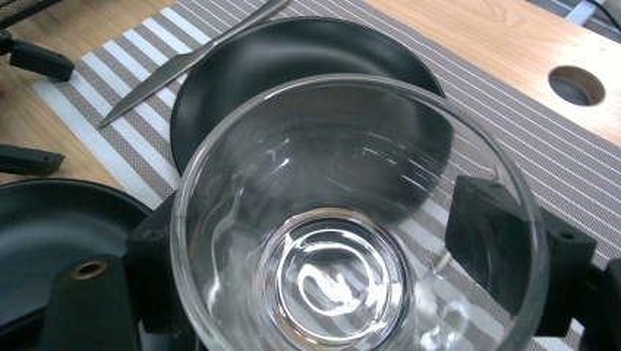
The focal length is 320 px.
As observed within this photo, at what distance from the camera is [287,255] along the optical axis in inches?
4.82

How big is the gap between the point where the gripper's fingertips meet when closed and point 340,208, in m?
0.021

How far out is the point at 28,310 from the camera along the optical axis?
19.3 cm

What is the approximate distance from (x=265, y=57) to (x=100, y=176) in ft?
0.554

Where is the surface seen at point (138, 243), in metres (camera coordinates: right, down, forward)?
(-0.035, 0.014, 0.064)

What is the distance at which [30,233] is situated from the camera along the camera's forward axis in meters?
0.208

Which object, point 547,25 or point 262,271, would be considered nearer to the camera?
point 262,271

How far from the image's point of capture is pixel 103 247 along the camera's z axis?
0.207 m

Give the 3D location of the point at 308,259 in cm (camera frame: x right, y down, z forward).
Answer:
(0.0, 3.2, 12.2)

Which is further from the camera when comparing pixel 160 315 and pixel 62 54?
pixel 62 54

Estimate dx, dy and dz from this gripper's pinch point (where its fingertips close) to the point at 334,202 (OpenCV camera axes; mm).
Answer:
(2, 3, 19)

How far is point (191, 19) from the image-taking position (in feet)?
1.070

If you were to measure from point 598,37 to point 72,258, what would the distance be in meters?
0.506

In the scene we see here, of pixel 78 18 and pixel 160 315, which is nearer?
pixel 160 315

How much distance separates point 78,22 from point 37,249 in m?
0.243

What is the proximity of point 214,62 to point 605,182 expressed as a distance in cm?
33.2

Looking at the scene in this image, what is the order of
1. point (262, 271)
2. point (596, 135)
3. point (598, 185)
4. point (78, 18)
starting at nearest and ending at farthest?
point (262, 271)
point (598, 185)
point (596, 135)
point (78, 18)

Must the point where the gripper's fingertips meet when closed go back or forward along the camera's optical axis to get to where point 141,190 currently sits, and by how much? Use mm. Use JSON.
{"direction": "forward", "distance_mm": 128}

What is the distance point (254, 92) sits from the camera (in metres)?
0.273

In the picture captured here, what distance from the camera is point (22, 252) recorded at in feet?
0.674

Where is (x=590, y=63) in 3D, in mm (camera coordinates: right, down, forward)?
(275, -110, 309)

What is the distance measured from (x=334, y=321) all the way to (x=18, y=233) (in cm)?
22.4

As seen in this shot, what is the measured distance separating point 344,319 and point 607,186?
26.7cm

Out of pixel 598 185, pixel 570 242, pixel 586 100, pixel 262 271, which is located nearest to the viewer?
pixel 570 242

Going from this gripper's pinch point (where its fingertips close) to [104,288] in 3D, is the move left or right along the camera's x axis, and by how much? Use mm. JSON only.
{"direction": "left", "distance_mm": 45}

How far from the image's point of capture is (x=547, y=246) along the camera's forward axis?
0.066m

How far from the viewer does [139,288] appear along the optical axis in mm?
67
